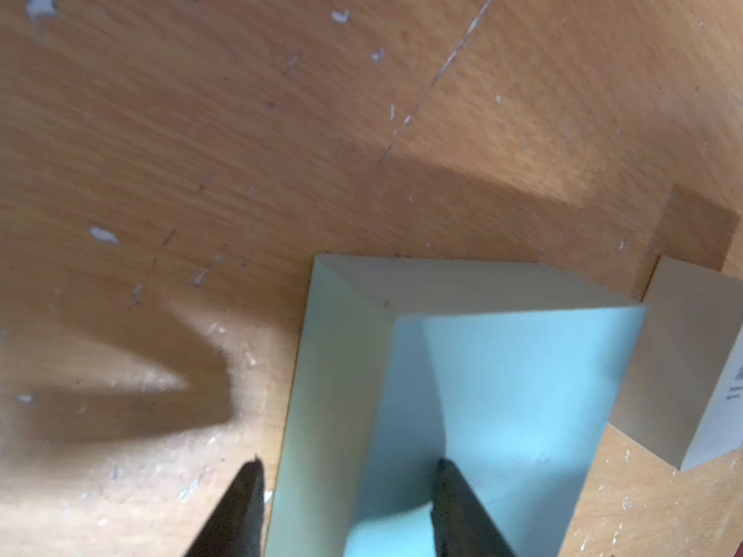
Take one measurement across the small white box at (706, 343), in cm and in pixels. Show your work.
Real size ≈ 8.0 cm
Edge pixels: (659, 456), (734, 278)
Size in pixels = √((734 − 659)² + (456 − 278)²) = 193 px
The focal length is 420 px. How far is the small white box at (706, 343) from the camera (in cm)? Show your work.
Distance from the camera = focal length × real size / size in pixels = 420 × 8.0 / 193 = 17.4 cm
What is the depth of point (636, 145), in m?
0.161
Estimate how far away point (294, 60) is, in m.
0.090
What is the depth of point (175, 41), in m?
0.079
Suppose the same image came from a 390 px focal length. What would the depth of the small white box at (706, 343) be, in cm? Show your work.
Distance from the camera = focal length × real size / size in pixels = 390 × 8.0 / 193 = 16.2 cm
